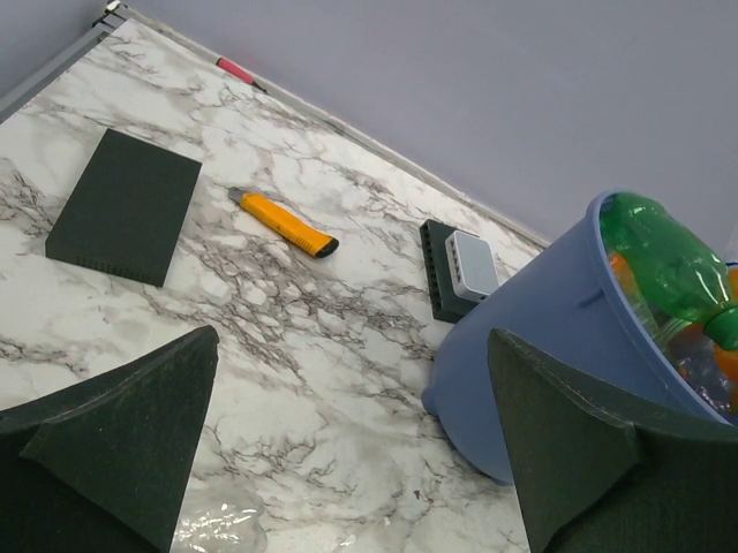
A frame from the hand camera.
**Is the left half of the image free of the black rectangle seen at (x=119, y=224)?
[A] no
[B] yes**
A

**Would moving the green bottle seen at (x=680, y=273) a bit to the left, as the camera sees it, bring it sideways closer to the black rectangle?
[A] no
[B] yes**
B

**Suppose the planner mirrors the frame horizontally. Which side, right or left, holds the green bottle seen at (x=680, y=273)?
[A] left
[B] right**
A

